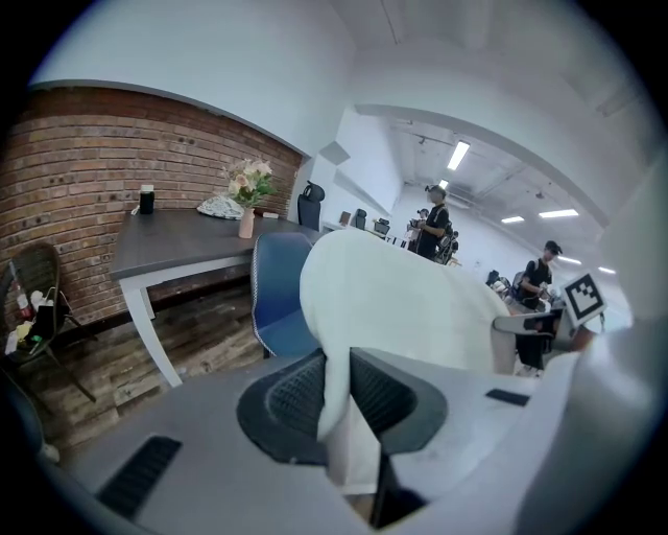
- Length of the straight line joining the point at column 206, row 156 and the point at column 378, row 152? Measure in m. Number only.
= 2.95
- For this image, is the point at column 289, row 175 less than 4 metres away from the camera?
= Yes.
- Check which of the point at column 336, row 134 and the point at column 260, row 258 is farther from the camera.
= point at column 336, row 134
